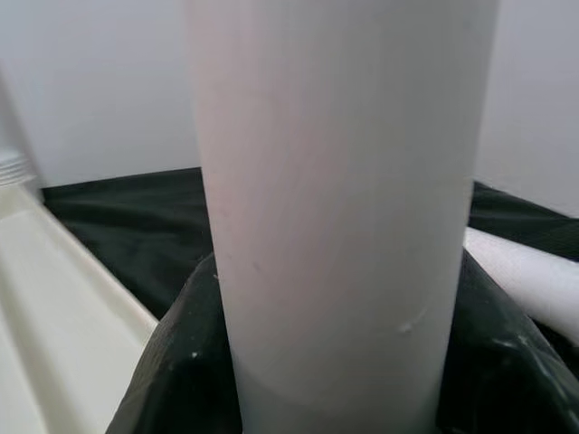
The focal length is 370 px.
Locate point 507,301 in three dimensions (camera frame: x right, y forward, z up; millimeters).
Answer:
(36, 61, -15)

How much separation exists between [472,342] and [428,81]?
0.039m

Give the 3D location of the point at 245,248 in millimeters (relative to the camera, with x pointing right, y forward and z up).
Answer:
(-6, 53, -5)

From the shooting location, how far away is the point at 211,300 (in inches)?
2.40

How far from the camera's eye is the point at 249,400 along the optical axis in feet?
0.197

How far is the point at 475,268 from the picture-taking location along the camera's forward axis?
6.6 centimetres

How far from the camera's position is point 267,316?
0.175 feet

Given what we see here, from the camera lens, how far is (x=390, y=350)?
0.175 feet

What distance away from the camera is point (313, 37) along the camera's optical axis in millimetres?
47

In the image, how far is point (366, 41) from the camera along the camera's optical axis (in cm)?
4.7

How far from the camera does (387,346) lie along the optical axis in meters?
0.053

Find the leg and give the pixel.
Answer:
[343, 198]

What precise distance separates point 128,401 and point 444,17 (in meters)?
0.070
